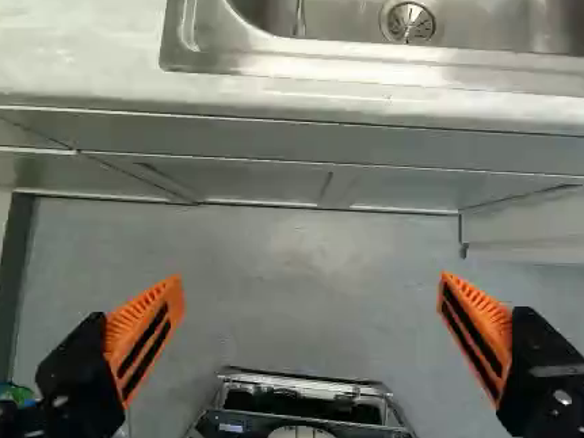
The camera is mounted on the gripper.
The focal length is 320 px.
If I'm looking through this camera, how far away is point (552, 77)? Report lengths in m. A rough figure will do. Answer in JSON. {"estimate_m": 0.30}
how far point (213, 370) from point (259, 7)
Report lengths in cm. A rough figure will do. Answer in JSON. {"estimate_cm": 106}
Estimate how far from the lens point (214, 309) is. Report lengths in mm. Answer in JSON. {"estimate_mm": 1135}
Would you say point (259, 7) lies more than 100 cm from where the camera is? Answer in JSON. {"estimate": false}
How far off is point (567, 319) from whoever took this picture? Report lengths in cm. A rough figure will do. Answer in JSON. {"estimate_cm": 111}
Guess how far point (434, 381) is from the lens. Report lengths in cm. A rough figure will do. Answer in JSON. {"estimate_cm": 110}
